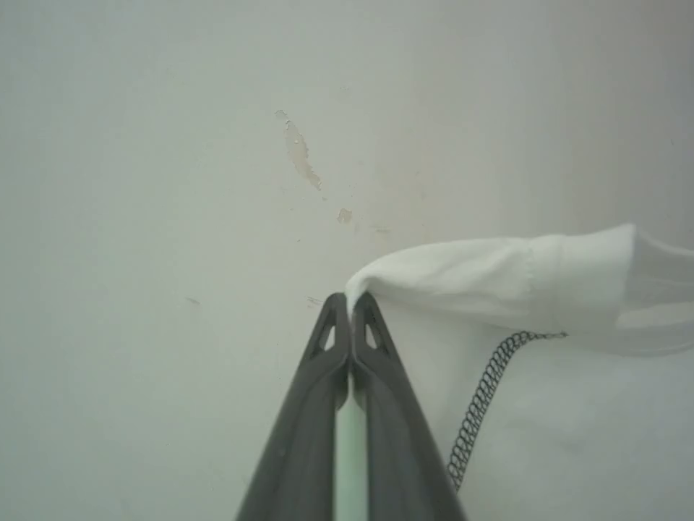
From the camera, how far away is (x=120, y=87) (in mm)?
212

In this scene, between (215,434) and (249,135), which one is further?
(215,434)

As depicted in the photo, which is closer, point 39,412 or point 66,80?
point 66,80

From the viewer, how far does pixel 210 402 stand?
36.8cm

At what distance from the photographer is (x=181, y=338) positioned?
35.0 cm

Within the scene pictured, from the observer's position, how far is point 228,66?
223 millimetres

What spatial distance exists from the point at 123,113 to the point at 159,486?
0.368 m

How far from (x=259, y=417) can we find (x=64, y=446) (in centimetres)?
19.1

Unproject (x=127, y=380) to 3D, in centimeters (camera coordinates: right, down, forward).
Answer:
(-21.5, 11.8, 35.4)

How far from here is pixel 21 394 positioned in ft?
1.114

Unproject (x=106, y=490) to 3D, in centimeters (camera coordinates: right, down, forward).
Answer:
(-24.7, 23.7, 36.6)

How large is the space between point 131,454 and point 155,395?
0.069 metres

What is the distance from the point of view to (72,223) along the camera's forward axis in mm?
216

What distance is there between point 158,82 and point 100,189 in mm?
74

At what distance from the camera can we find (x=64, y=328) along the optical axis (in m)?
0.339

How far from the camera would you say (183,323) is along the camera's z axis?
0.347 metres

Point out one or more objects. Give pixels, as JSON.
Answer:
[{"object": "garment", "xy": [551, 405]}, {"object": "pale wall", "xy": [118, 180]}]
